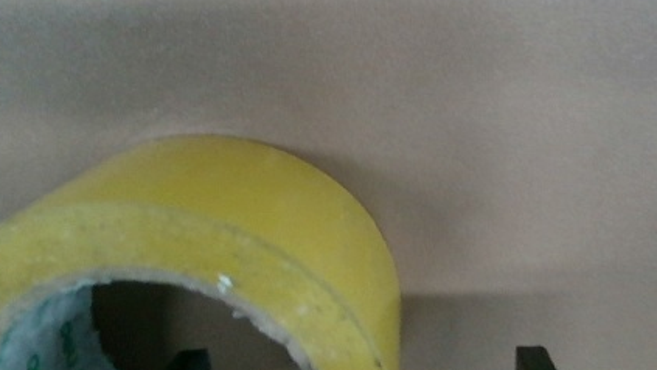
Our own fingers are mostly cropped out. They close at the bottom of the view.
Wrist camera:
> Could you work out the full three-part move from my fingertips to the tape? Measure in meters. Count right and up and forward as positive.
(-0.024, 0.051, -0.042)
